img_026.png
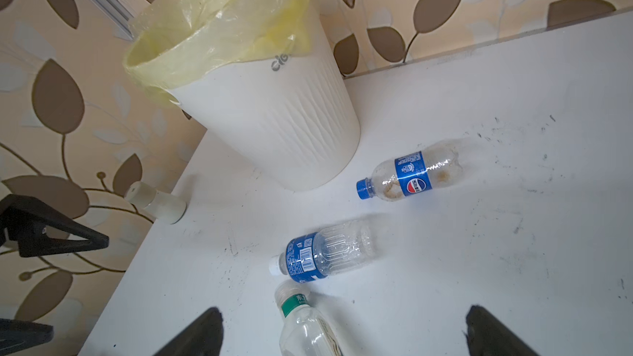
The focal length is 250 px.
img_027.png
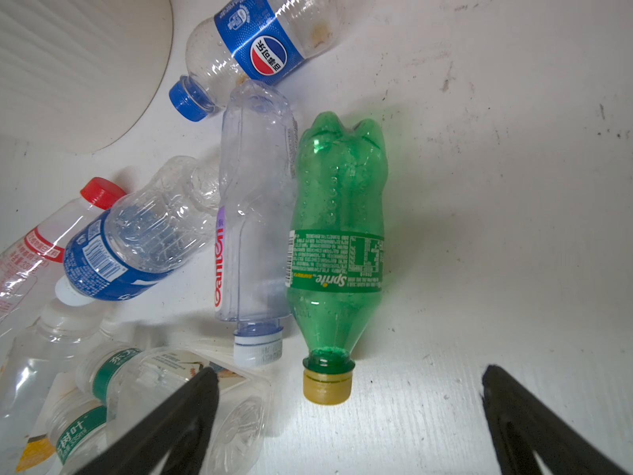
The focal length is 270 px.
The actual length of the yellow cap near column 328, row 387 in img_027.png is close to 2.8 centimetres.
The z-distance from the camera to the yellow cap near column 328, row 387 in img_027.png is 15.2 centimetres.
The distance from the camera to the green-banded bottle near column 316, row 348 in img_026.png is 28.5 centimetres.
